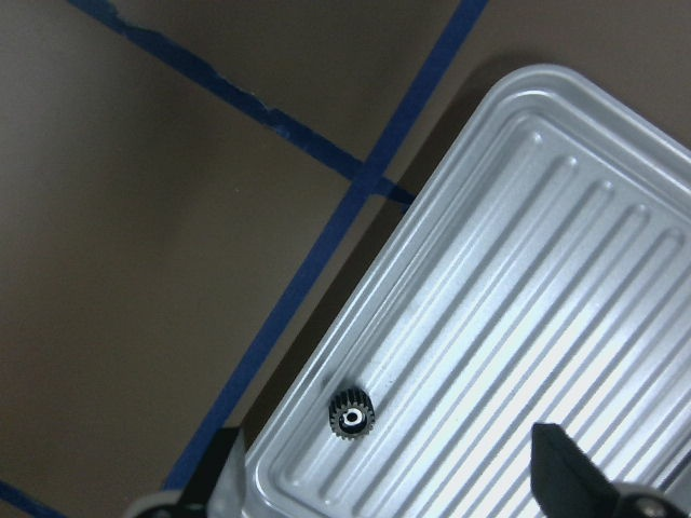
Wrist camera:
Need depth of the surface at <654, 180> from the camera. approx. 222 mm
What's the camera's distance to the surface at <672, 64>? approx. 215 mm
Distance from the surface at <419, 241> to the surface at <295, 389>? approx. 90 mm
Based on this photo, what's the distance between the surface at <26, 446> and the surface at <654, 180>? approx. 334 mm
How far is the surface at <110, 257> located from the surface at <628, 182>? approx. 242 mm
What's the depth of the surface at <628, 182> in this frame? approx. 223 mm
